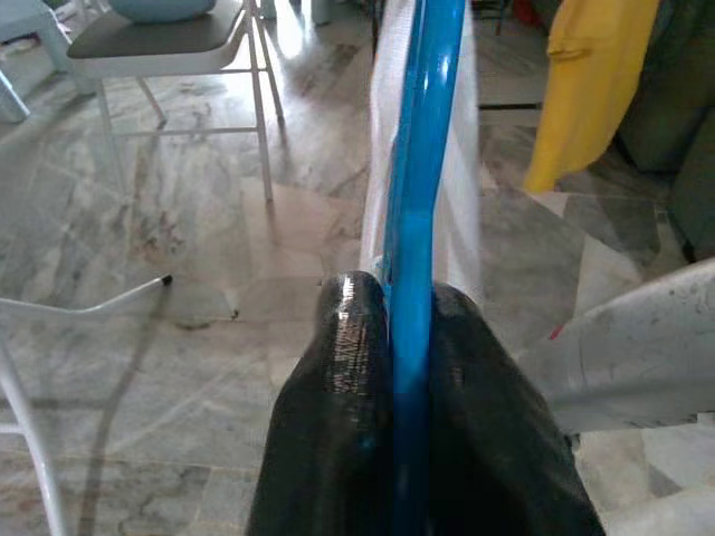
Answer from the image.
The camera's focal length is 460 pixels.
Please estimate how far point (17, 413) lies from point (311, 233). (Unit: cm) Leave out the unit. 71.1
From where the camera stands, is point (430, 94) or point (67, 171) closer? point (430, 94)
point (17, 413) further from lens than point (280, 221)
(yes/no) no
